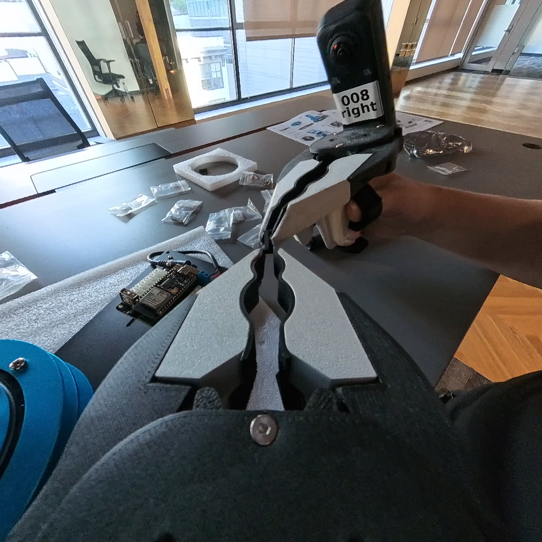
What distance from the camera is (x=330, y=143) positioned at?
7.97 inches

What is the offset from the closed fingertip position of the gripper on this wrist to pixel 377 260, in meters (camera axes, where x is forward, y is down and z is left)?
(0.130, 0.001, -0.133)

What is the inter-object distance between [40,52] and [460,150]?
11.897 feet

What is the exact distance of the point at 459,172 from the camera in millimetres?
439

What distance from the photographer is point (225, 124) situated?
65.8 cm

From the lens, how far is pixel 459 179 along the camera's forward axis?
1.376ft

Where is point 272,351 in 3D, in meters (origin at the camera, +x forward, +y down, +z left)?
(0.202, 0.072, -0.002)

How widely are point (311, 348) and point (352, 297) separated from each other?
188mm

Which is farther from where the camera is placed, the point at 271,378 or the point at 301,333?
the point at 271,378

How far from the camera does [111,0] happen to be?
1.911m

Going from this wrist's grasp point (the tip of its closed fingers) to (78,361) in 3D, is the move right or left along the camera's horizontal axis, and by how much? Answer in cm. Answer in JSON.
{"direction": "left", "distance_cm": 15.9}

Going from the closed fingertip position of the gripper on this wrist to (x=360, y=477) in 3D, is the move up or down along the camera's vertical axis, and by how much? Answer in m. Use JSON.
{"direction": "down", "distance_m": 0.054}

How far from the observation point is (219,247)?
0.294 metres

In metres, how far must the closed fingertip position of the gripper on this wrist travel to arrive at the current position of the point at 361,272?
0.159

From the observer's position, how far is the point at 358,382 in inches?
2.50

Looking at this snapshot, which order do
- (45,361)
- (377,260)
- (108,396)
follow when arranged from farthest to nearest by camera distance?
(377,260) → (45,361) → (108,396)

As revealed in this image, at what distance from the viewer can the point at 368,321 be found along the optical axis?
82 millimetres

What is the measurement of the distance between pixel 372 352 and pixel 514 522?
0.188m

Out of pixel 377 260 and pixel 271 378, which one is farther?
pixel 377 260

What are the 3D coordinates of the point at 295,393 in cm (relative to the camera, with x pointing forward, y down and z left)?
(17.9, 9.6, -1.9)

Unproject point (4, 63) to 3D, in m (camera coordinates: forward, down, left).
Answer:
(2.088, -1.904, 2.450)

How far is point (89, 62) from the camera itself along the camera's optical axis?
2.010 meters

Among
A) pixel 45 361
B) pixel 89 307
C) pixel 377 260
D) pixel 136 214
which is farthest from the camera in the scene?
pixel 136 214

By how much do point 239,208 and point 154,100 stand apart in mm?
2955

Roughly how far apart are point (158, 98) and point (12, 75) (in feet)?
4.155

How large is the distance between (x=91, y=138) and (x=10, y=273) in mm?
3401

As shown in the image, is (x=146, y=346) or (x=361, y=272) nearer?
(x=146, y=346)
